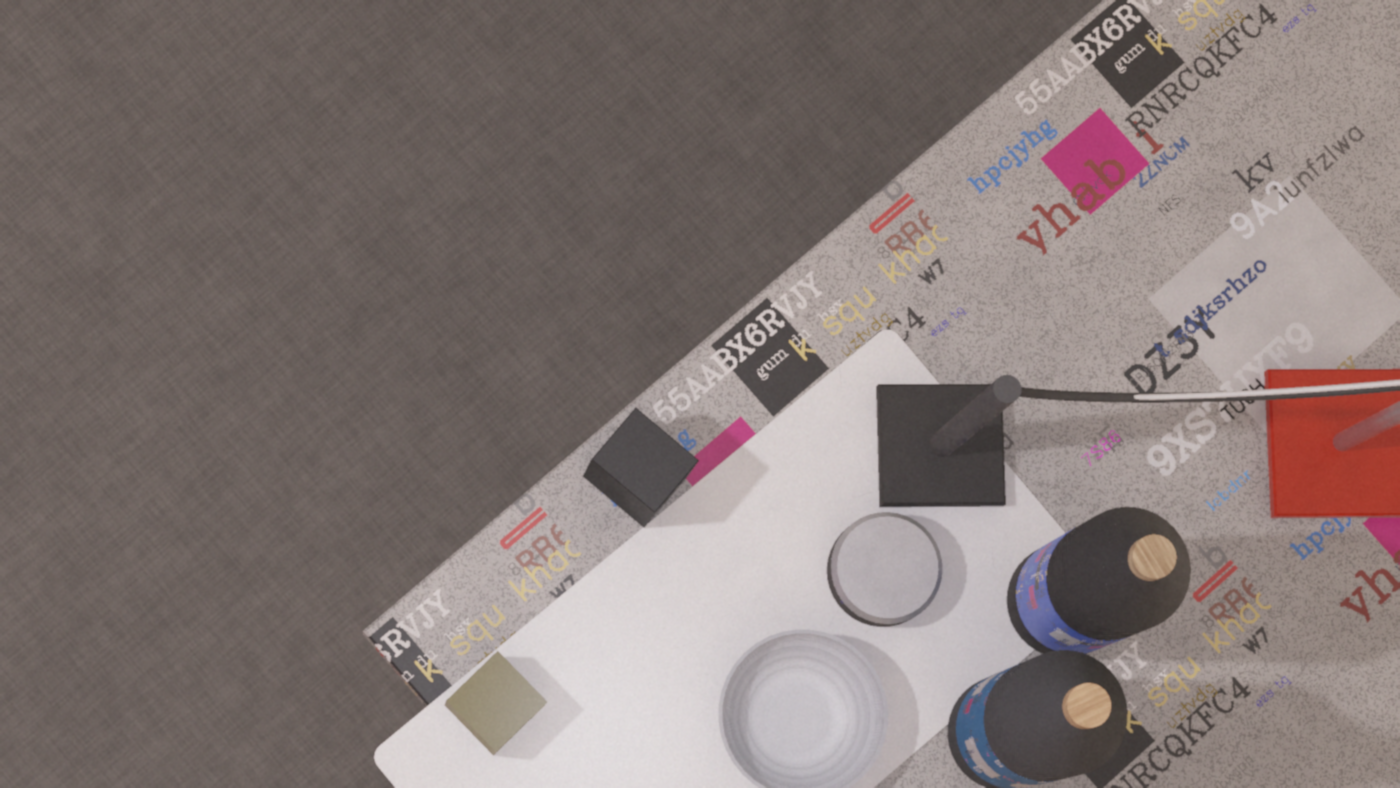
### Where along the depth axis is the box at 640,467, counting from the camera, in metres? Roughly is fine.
Around 2.6 m

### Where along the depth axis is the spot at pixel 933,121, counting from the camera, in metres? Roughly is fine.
Around 3.4 m

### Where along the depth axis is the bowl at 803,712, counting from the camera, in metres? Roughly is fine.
Around 2.7 m

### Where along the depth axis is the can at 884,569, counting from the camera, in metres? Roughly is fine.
Around 2.7 m

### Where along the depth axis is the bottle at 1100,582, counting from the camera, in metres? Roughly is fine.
Around 2.4 m

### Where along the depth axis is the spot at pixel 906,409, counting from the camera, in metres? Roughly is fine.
Around 2.7 m

